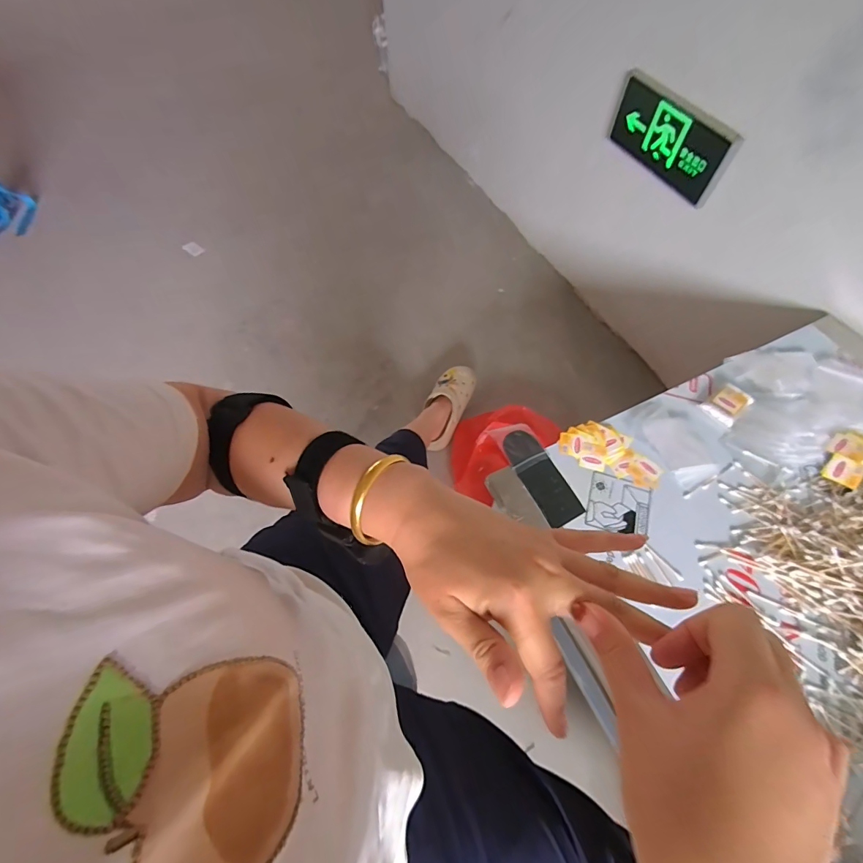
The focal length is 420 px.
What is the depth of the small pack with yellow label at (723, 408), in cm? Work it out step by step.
Opposite edges: (740, 389), (713, 418)
True span ≈ 6.9 cm
Apparent span = √((740 − 713)² + (418 − 389)²) = 40 px
Distance from the camera = focal length × true span ÷ apparent span = 420 × 6.9 ÷ 40 = 72.5 cm
